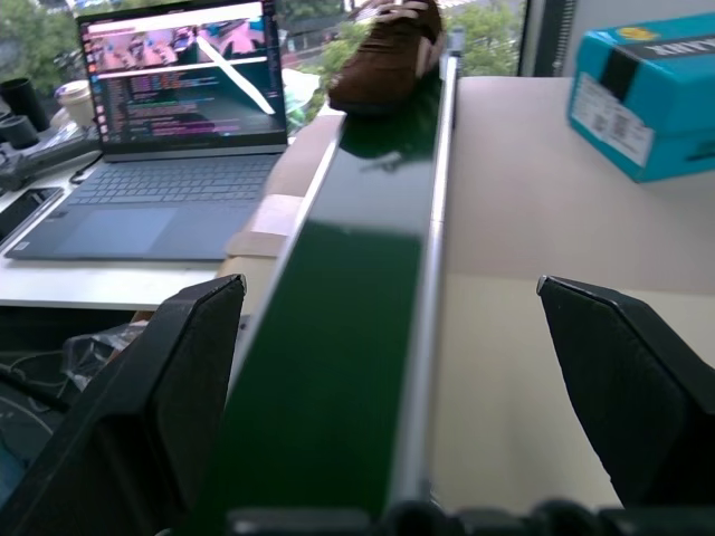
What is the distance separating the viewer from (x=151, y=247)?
503mm

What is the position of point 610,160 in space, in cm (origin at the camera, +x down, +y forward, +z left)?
(-10.1, 40.2, -23.3)

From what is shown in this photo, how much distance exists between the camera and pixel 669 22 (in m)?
0.40

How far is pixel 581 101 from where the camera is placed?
1.393 ft

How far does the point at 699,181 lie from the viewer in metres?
0.37

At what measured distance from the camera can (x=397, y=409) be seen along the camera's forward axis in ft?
0.58

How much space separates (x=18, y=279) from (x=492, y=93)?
601mm

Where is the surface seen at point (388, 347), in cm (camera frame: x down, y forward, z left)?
(3.6, 20.1, -1.4)

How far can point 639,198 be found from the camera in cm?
36.2

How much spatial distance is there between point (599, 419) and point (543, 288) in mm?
34

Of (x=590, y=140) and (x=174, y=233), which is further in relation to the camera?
(x=174, y=233)

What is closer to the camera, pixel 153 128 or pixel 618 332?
pixel 618 332

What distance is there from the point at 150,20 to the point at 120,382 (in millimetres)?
734

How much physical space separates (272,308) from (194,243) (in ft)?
1.01

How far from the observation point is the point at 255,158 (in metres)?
0.63

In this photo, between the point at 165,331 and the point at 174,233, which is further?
the point at 174,233

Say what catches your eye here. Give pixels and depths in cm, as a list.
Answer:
- shoe (385, 50): 36.7 cm

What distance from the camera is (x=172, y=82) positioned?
0.64 meters
